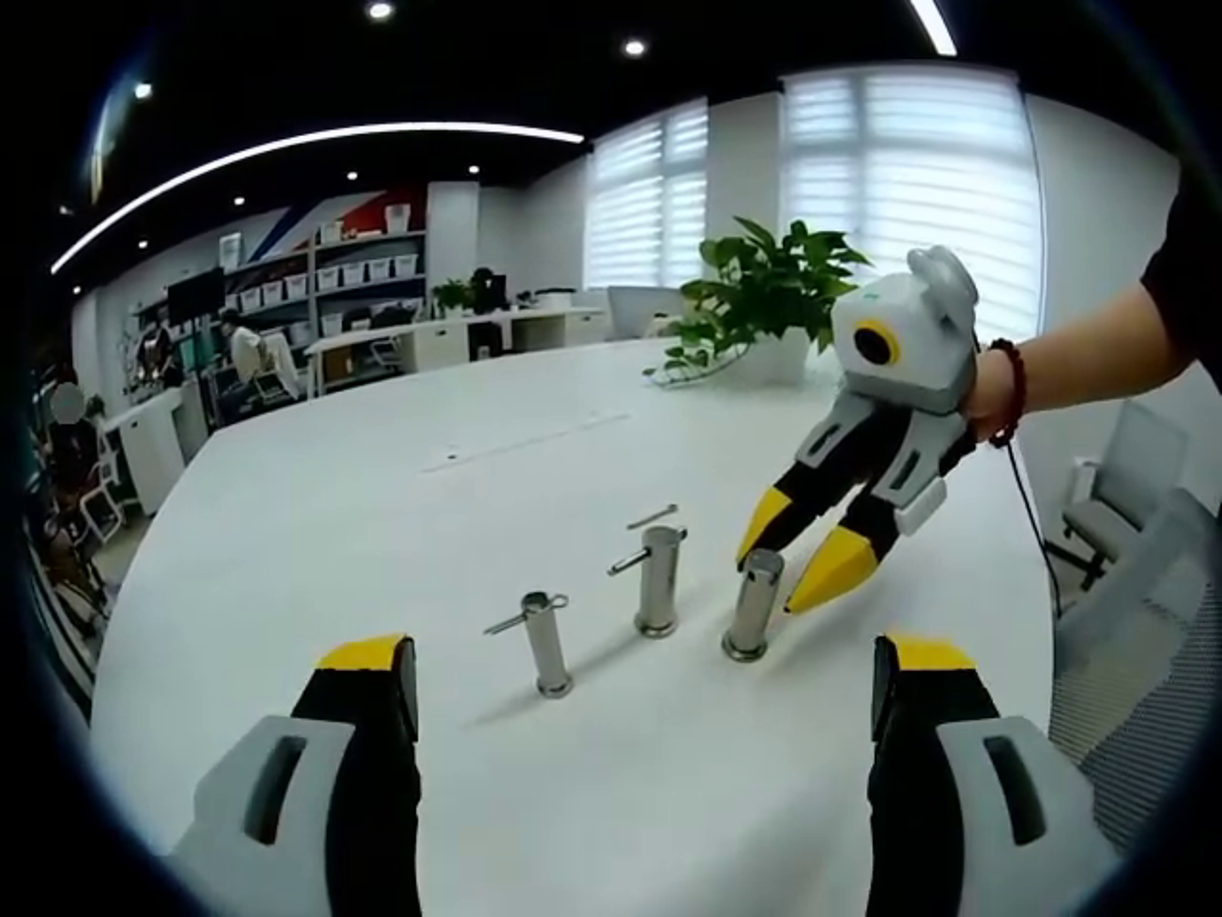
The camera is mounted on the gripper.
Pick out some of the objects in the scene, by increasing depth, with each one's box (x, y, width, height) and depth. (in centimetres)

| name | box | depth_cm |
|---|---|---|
| green potted plant | [645, 218, 226, 166] | 70.5 |
| green potted plant | [432, 279, 42, 34] | 293.0 |
| white window blind | [584, 99, 124, 189] | 324.8 |
| white desk | [306, 308, 305, 89] | 348.8 |
| white storage box | [342, 262, 25, 25] | 358.6 |
| white storage box | [386, 204, 25, 31] | 372.3 |
| white storage box | [369, 258, 22, 25] | 378.7 |

